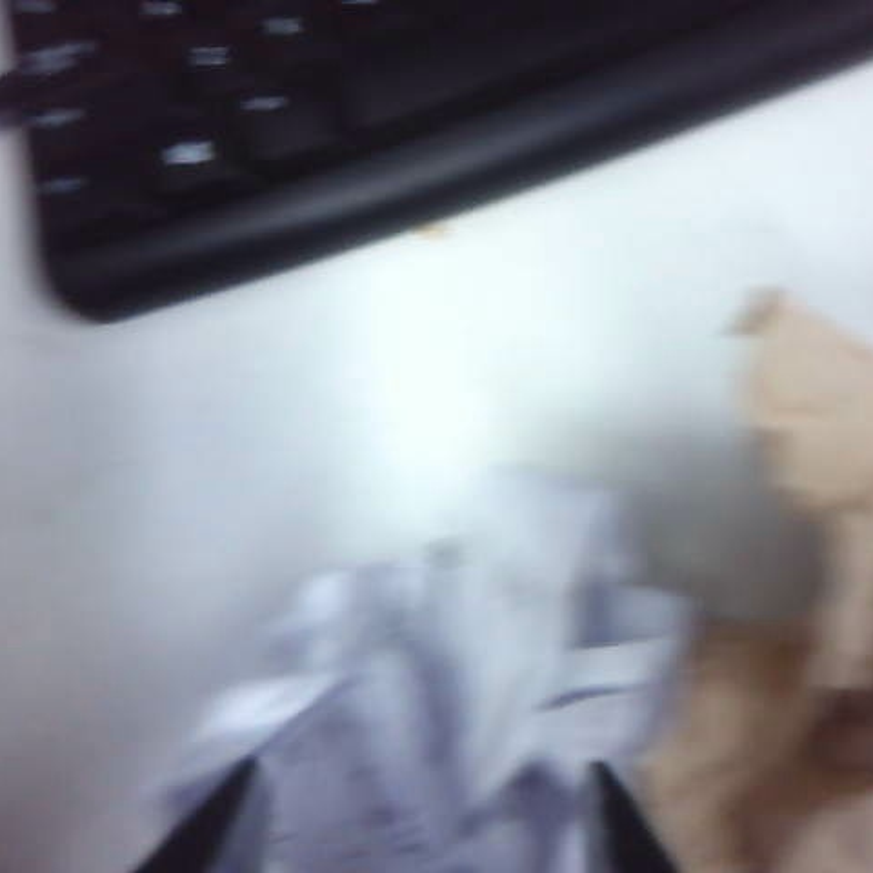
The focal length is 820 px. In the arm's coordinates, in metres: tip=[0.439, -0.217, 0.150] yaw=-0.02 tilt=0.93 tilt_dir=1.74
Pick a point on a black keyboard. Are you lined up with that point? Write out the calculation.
Black keyboard: pixel (361, 108)
Where the gripper would land if it went straight down: (517, 778)
Error right in the picture ~ -0.032 m
Error up in the picture ~ 0.132 m
Picture right, in the arm's axes = (cos(yaw), sin(yaw)) = (cos(-0.02), sin(-0.02)) = (1.000, -0.020)
Picture up, in the arm's axes = (-sin(yaw), cos(yaw)) = (0.020, 1.000)
Move = error right * picture right + error up * picture up = -0.032 * (1.000, -0.020) + 0.132 * (0.020, 1.000) = (-0.029, 0.133) m
Target = tip + move = (0.439, -0.217) + (-0.029, 0.133) = (0.410, -0.084) m
Length of the move = sqrt((-0.029)**2 + 0.133**2) = 0.136 m
Lined up (within 0.02 m)? 0.136 >= 0.02, so no
